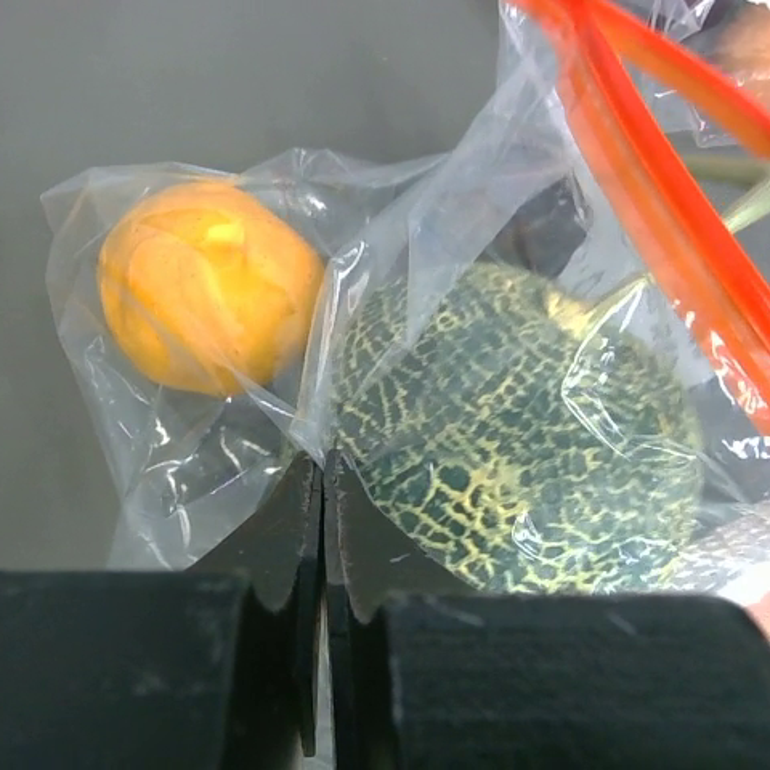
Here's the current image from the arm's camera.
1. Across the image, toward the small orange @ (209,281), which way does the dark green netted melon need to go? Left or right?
left
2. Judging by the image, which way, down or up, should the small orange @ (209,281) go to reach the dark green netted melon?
down
